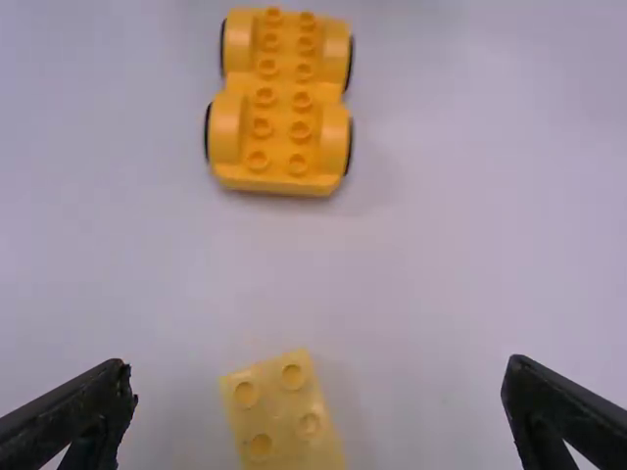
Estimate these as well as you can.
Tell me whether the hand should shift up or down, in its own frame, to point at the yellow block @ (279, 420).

down

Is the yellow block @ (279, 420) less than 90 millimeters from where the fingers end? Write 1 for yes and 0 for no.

1

